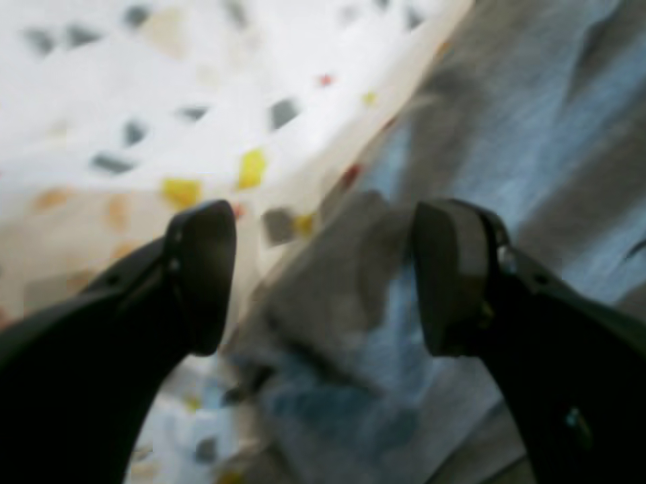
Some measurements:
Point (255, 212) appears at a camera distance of 13.3 centimeters.
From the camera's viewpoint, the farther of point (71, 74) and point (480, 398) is point (480, 398).
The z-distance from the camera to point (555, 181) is 14.4 centimeters.
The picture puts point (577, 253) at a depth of 13.9 centimeters.
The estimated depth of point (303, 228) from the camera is 13.2 centimeters.
